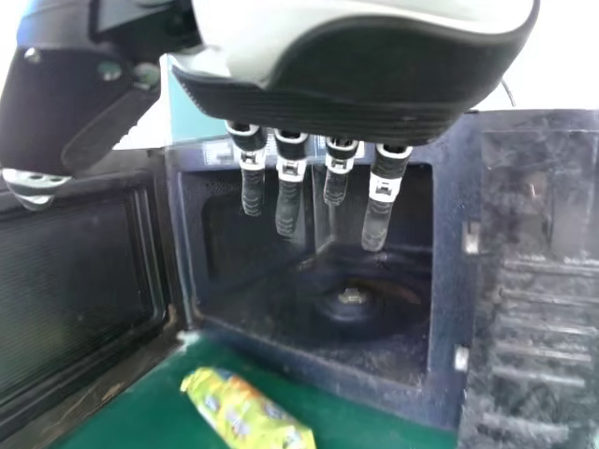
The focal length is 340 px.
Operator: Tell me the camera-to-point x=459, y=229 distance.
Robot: It's 21.8 cm away.
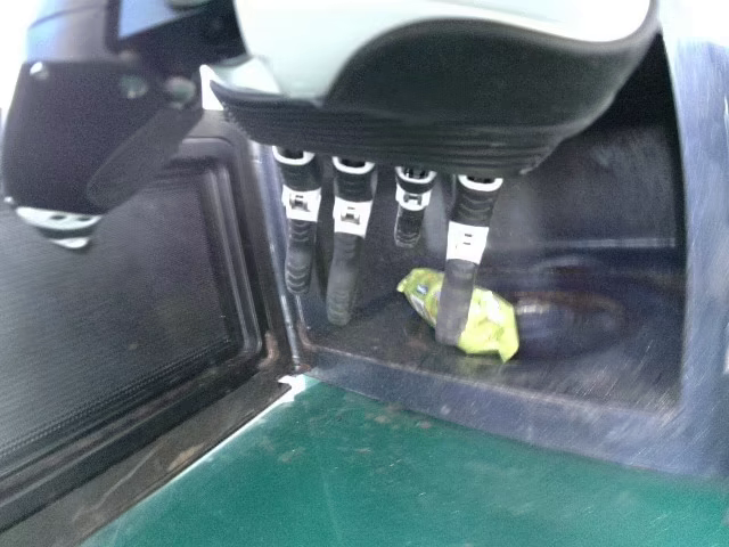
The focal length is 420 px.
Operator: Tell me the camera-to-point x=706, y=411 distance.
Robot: It's 15.6 cm away.
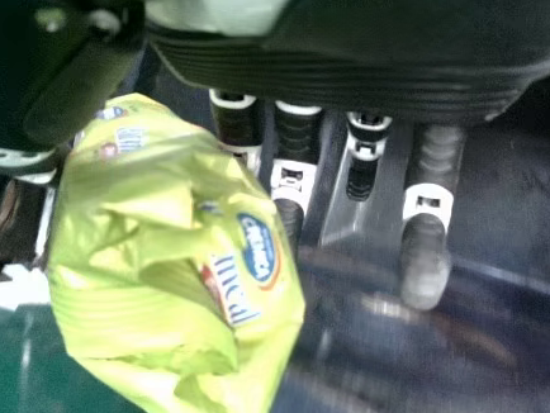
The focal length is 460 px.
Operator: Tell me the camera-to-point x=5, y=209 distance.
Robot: It's 23.8 cm away.
